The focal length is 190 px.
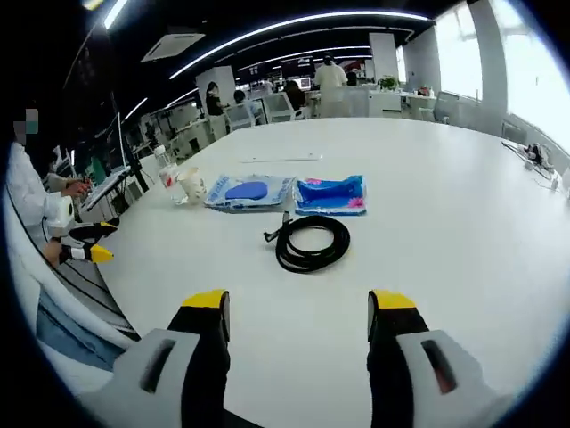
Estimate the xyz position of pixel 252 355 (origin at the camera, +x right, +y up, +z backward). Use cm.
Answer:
(-4.7, -16.3, -15.8)

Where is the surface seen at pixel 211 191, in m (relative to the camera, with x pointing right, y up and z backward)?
(-0.212, 0.044, -0.443)

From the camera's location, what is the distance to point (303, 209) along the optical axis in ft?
1.114

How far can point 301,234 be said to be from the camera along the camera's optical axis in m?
0.300

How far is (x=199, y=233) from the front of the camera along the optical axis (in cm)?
35.3

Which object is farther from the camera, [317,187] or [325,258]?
[317,187]

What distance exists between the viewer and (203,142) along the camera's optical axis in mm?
4032

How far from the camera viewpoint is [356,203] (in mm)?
327

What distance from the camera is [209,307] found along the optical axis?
0.081 metres

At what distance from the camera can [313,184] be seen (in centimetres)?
36.2

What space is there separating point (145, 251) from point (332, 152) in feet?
1.910

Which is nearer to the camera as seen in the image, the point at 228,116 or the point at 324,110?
the point at 324,110

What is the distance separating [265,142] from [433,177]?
659mm

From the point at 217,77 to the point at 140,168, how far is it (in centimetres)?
535.4

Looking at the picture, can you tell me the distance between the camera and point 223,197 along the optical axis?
16.72 inches

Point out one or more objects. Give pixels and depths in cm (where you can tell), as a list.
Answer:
- bottle [167, 179]: 41.7 cm
- cup [192, 185]: 41.9 cm
- bag [249, 191]: 41.4 cm
- cable [313, 242]
- blue packet [330, 194]: 35.1 cm

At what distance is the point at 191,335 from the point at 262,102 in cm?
376.1

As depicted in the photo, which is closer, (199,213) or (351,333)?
(351,333)
